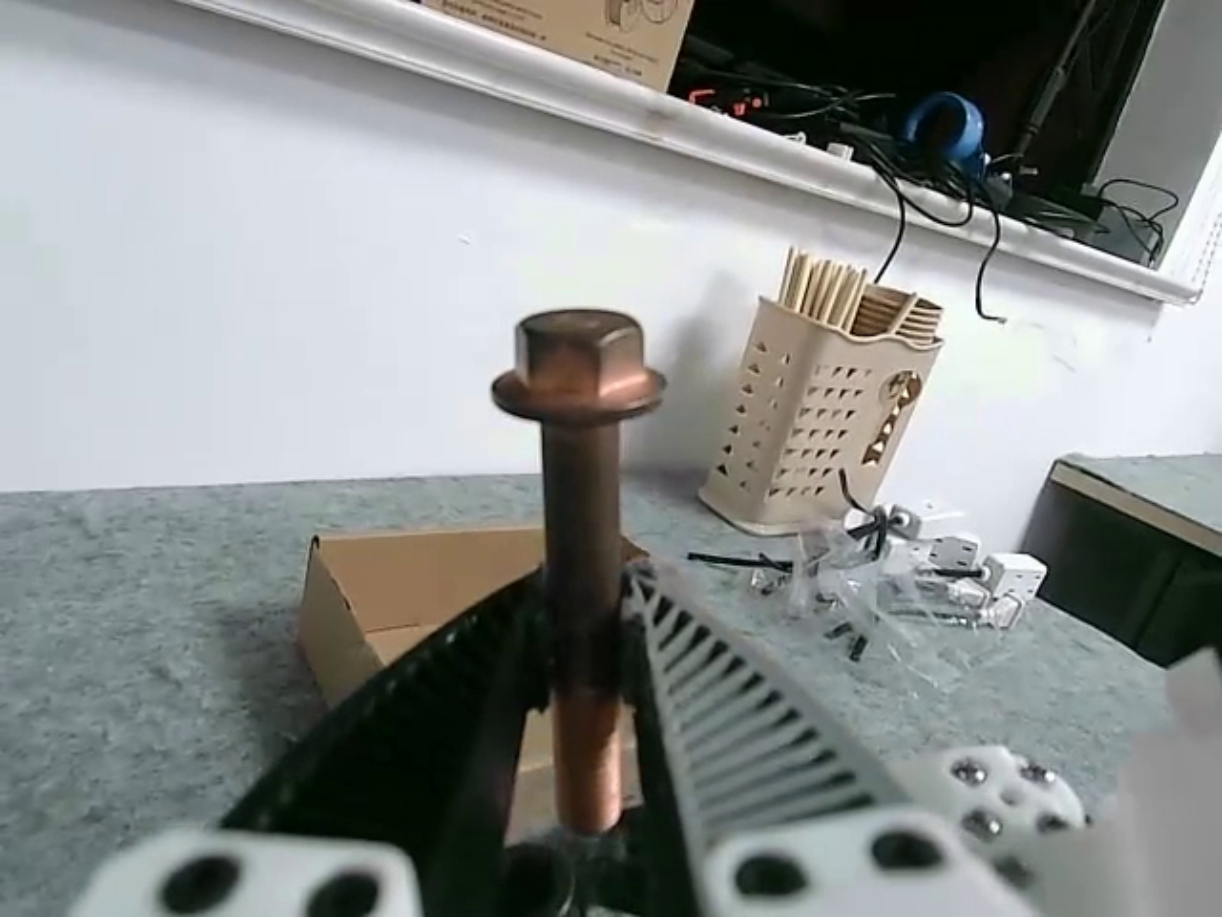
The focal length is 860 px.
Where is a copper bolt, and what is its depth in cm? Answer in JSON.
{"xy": [583, 381], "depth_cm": 10.2}
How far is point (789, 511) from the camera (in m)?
0.638
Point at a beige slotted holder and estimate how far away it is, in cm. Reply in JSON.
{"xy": [825, 396], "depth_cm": 60.4}
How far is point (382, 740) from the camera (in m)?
0.091
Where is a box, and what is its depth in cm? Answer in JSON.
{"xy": [631, 39], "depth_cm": 55.0}
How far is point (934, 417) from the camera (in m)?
0.897
